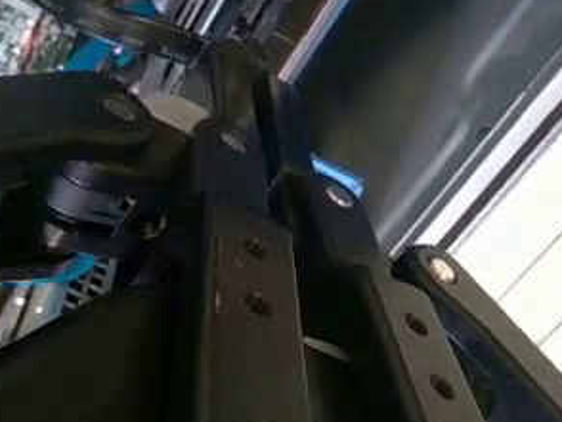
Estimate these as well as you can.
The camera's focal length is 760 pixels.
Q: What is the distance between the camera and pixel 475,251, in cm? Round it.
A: 40cm
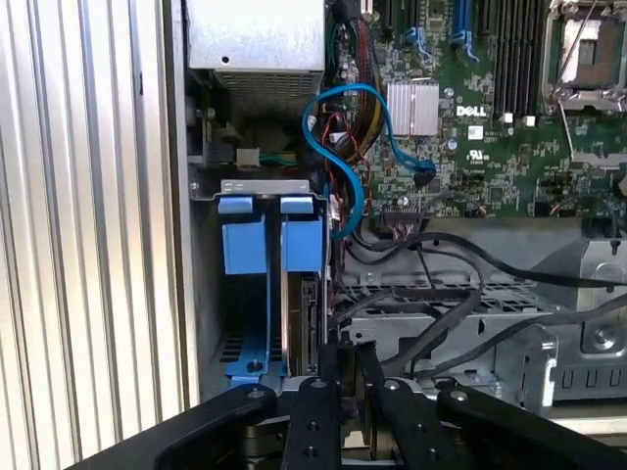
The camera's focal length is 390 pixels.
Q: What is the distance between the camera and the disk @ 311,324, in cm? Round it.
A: 21cm
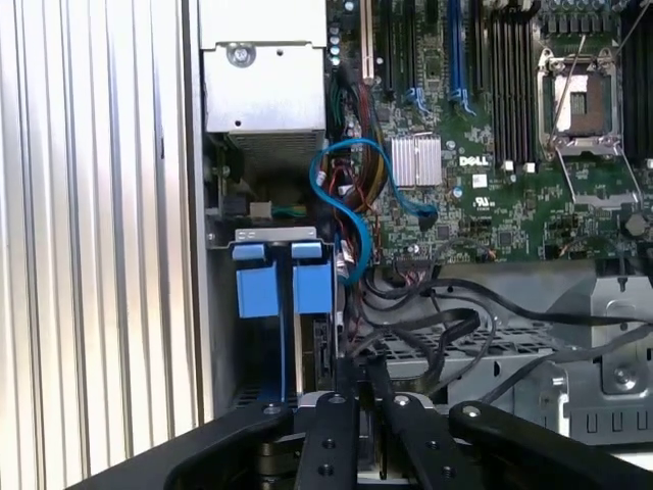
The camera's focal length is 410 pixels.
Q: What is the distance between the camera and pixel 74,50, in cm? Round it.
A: 36cm
